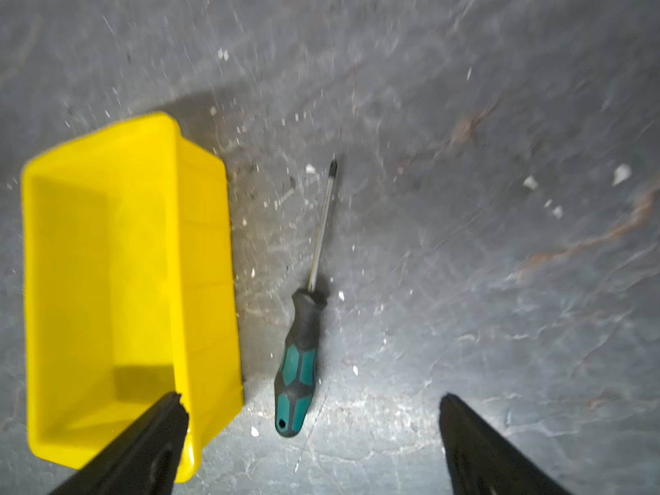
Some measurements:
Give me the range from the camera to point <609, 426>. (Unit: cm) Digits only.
18.3
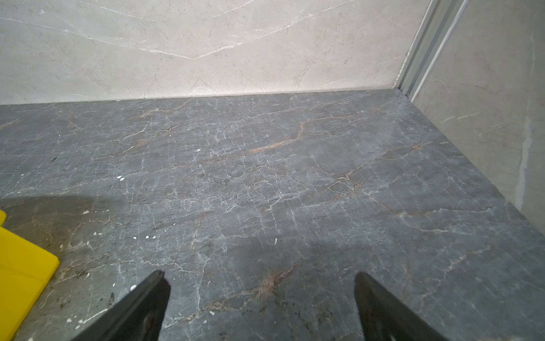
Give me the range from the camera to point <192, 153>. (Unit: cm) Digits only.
28.9
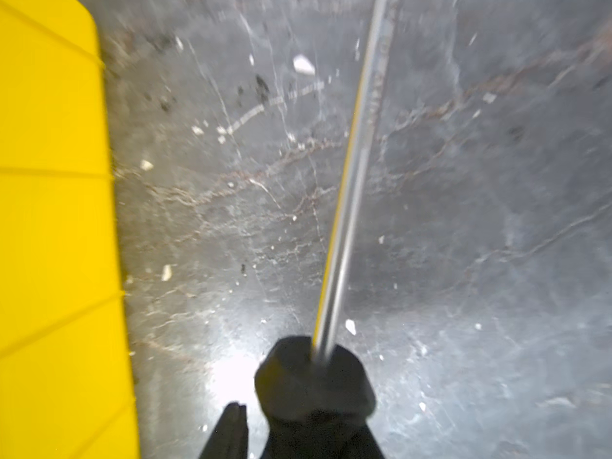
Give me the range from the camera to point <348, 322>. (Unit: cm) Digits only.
14.5
